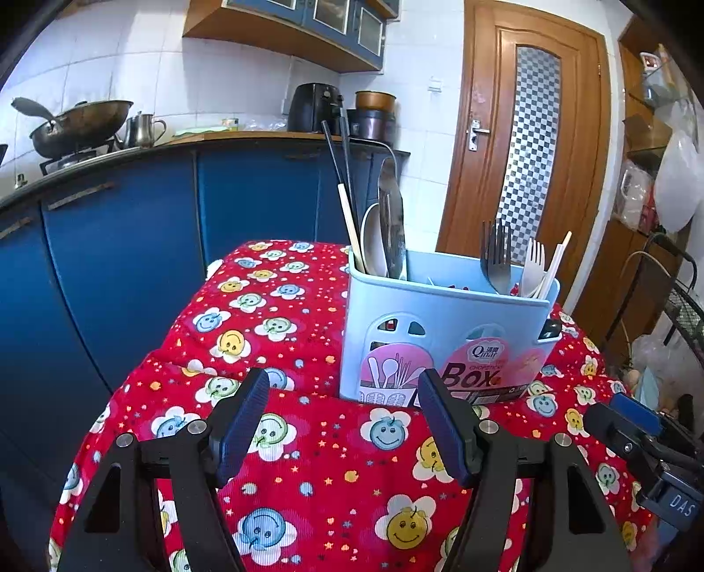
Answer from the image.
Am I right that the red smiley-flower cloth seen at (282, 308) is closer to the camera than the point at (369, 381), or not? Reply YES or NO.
NO
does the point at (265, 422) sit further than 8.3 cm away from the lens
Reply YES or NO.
YES
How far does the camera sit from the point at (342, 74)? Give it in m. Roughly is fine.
1.33 m
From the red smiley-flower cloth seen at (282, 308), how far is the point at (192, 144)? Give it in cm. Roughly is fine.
48 cm
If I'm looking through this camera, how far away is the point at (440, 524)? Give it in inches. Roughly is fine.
5 in
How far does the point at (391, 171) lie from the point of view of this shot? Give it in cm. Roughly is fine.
18 cm
